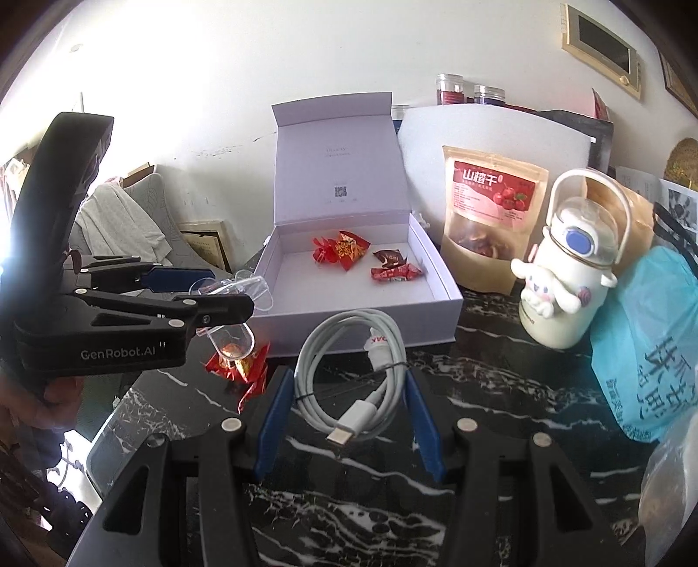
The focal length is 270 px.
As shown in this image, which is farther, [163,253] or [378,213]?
[163,253]

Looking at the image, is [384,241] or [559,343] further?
[384,241]

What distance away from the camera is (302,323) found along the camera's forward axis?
0.251 m

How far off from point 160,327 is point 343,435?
8.3 centimetres

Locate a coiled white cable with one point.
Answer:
(349, 362)

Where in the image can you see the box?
[361,327]

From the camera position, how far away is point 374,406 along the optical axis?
104mm

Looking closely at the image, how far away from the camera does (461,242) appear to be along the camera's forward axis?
1.080 ft

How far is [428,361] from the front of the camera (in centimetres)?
26.0

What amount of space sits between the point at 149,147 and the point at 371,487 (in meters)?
1.335

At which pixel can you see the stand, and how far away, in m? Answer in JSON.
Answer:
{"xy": [231, 340], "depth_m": 0.169}

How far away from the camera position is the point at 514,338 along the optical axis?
0.268 m

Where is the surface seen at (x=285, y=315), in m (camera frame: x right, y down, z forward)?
(-0.057, 0.013, 0.244)

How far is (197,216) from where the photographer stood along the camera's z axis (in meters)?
0.921

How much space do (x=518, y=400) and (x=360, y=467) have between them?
162 millimetres

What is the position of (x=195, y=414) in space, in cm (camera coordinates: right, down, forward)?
(-15.6, 11.6, 22.7)

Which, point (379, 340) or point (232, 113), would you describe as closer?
point (379, 340)

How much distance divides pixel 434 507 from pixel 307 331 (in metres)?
0.196

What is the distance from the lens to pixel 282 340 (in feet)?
0.867

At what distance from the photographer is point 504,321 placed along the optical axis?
29.0 centimetres
